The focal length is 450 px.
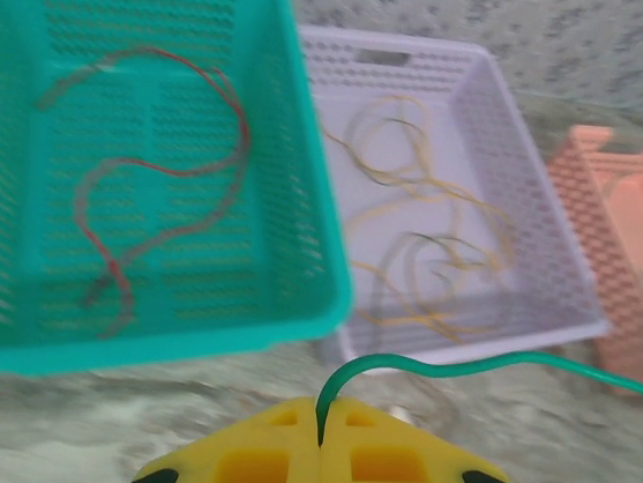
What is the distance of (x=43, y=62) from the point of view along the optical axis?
1.402ft

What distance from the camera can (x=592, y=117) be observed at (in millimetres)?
682

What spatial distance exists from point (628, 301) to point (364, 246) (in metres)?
0.262

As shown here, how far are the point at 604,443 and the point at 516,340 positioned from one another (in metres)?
0.185

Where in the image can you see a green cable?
(456, 369)

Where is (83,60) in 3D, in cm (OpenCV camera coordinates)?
(-23.5, -17.8, 44.3)

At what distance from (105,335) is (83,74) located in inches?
10.46

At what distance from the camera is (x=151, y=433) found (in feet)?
1.079

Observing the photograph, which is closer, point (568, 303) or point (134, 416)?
point (134, 416)

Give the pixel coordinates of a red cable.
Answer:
(244, 132)

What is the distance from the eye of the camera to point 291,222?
1.223 ft

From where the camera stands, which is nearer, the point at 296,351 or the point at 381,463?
the point at 381,463

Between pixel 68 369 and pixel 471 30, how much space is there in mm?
565

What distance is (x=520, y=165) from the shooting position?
48.2cm

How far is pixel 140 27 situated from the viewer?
43.5 cm

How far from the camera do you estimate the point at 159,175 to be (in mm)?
420

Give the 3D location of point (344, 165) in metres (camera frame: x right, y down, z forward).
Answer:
(0.025, -0.081, 0.489)

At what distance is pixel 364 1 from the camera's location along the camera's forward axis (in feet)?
1.693

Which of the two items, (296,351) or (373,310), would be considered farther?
(373,310)
